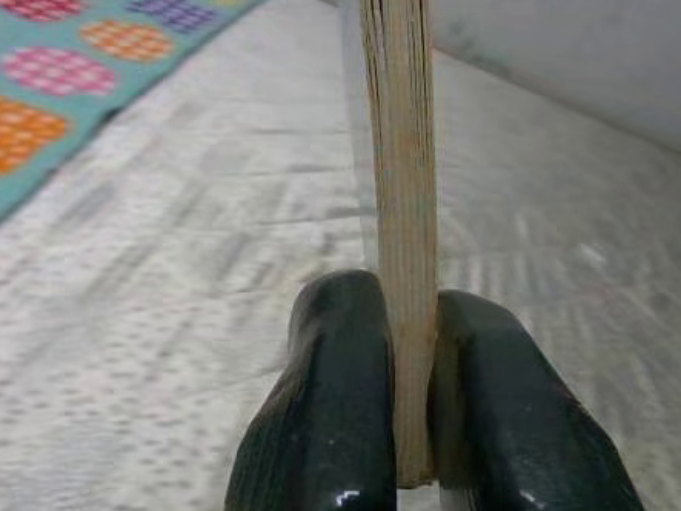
Is point (601, 453) more remote from the camera than point (514, 159)? -> nope
Depth of point (624, 328) from the viewer? -> Roughly 0.749 m from the viewpoint.
Of point (40, 331) and point (171, 223), which lies nearer to the camera? -> point (40, 331)
